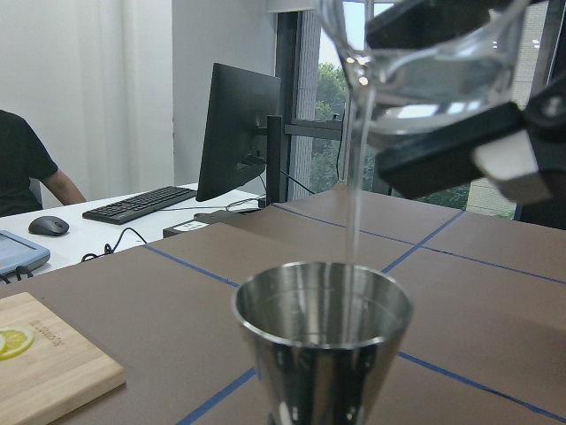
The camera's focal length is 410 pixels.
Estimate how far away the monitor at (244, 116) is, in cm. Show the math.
True size ≈ 31.3 cm
Opposite edges: (235, 188), (250, 70)
Apparent size = sqrt((250 - 235)^2 + (188 - 70)^2) = 119 px
Depth = focal length * true size / apparent size = 410 * 31.3 / 119 = 107.8 cm
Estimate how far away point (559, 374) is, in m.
0.475
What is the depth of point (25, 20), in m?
2.231
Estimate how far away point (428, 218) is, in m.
1.083
